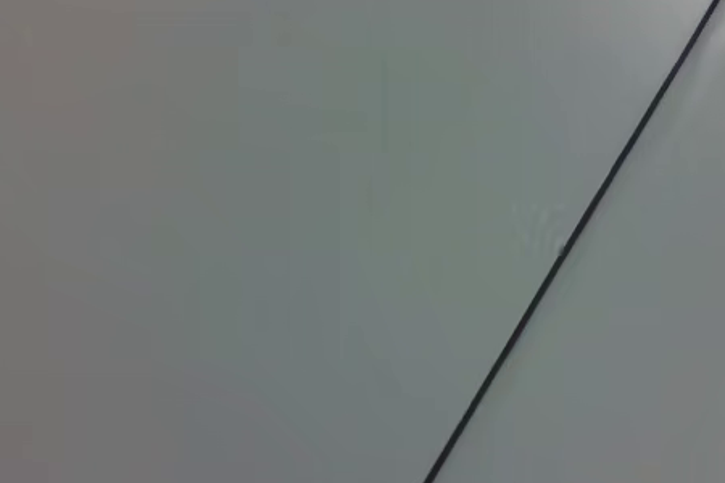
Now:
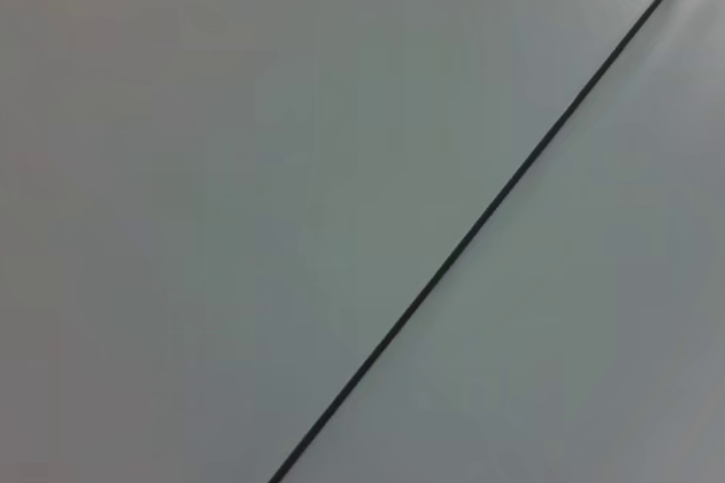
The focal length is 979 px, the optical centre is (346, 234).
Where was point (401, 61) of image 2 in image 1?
[441, 150]
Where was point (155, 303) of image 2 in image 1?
[235, 417]
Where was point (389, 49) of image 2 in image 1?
[427, 139]
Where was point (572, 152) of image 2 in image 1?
[619, 216]
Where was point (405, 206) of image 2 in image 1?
[462, 292]
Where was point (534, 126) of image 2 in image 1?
[577, 196]
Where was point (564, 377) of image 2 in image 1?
[641, 443]
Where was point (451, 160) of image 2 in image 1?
[501, 240]
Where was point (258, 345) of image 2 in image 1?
[337, 446]
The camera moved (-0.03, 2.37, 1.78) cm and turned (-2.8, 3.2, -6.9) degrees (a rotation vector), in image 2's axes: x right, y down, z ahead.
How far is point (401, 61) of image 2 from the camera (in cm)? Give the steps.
In image 1: (441, 150)
Lens distortion: small
Corrected for the turn = (441, 150) rotated by (2.8, -3.2, 6.9) degrees = (399, 111)
Parallax in y = 111 − 61 = 50 px
Pixels from centre = 111 − 234 = -123 px
Depth = (focal length × move down − pixels from centre × move ahead) ÷ parallax = (979 × 2.37 − (-123) × 1.78) ÷ 50 = (2320.23 − (-218.94)) ÷ 50 = 2539.17 ÷ 50 = 50.8 cm
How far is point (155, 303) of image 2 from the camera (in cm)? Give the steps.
In image 1: (235, 417)
Lens distortion: small
Corrected for the turn = (235, 417) rotated by (2.8, -3.2, 6.9) degrees = (162, 351)
Parallax in y = 351 − 303 = 48 px
Pixels from centre = 351 − 234 = 117 px
Depth = (focal length × move down − pixels from centre × move ahead) ÷ parallax = (979 × 2.37 − 117 × 1.78) ÷ 48 = (2320.23 − 208.26) ÷ 48 = 2111.97 ÷ 48 = 44.0 cm
